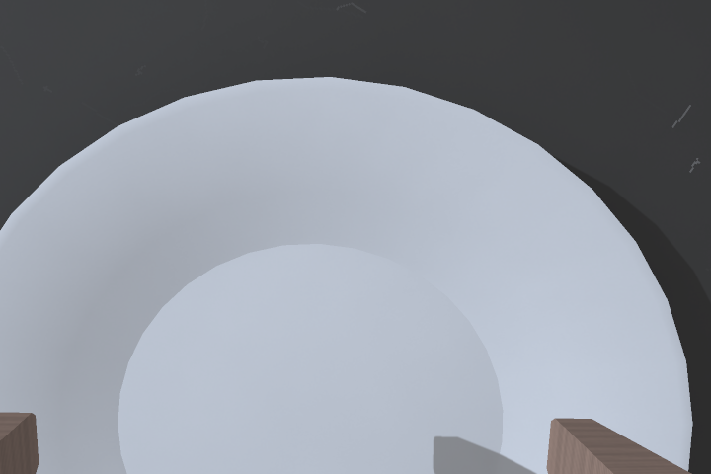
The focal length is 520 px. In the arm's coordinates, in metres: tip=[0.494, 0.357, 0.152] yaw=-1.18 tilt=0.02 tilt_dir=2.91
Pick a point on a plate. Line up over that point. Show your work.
Plate: at (314, 296)
Spot straight below the gripper: (297, 321)
Error right in the picture ~ 0.006 m
Error up in the picture ~ 0.008 m
Picture right, in the arm's axes = (cos(yaw), sin(yaw)) = (cos(-1.18), sin(-1.18)) = (0.381, -0.925)
Picture up, in the arm's axes = (-sin(yaw), cos(yaw)) = (0.925, 0.381)
Move = error right * picture right + error up * picture up = 0.006 * (0.381, -0.925) + 0.008 * (0.925, 0.381) = (0.010, -0.003) m
New position = tip + move = (0.494, 0.357) + (0.010, -0.003) = (0.504, 0.354) m
Distance to move = sqrt(0.010**2 + (-0.003)**2) = 0.010 m
Lined up to begin with (within 0.02 m)? 0.010 < 0.02, so yes
